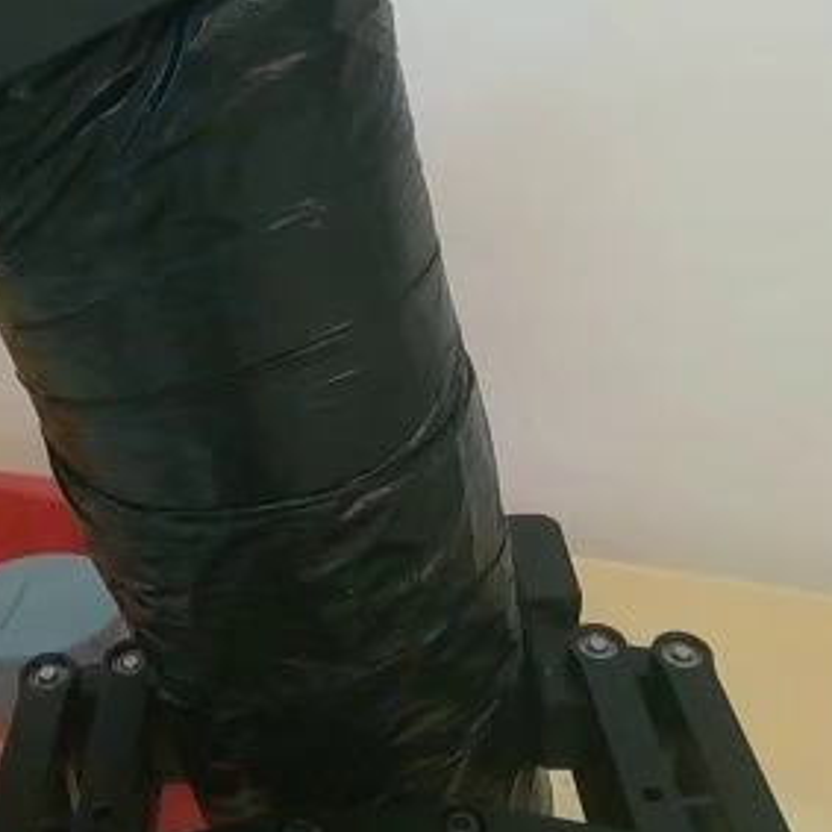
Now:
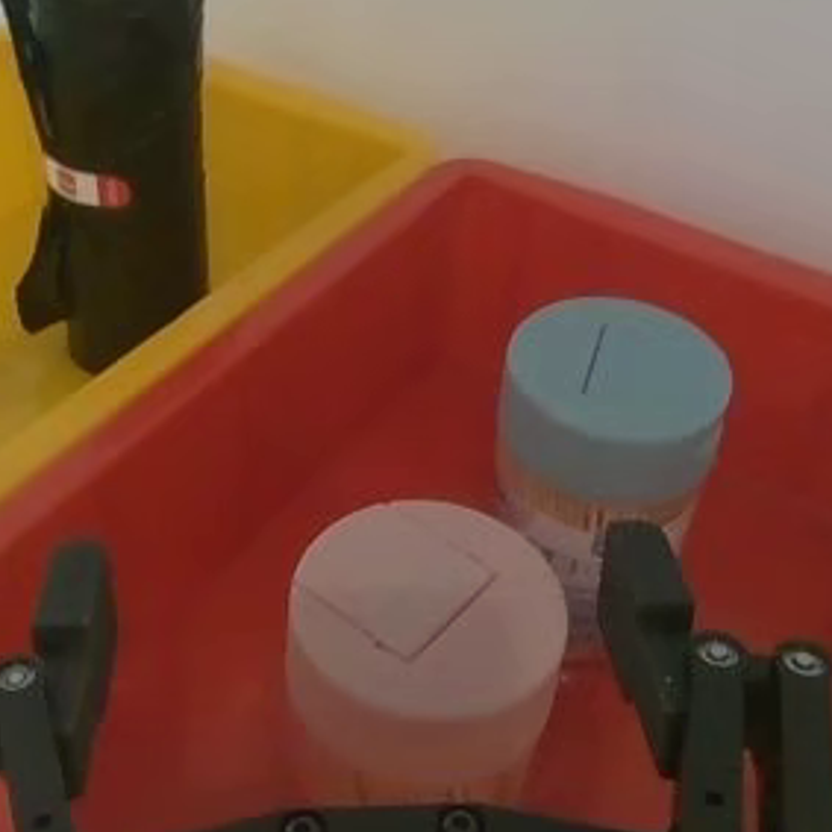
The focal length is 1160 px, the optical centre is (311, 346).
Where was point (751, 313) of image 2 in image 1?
hidden
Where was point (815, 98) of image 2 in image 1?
hidden
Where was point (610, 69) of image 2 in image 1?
hidden
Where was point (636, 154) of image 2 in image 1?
hidden
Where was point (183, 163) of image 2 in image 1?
out of view
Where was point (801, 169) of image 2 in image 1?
hidden
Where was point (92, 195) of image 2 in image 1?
out of view
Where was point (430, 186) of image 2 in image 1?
out of view
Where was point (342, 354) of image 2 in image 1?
out of view
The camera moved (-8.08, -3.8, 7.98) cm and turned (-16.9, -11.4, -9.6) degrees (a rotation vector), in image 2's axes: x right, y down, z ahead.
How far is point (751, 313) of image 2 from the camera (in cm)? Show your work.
Match in image 1: hidden, so can't triangulate
Depth by eye ≈ 30.7 cm
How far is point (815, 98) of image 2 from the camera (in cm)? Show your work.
Match in image 1: hidden, so can't triangulate
Depth by eye ≈ 32.1 cm
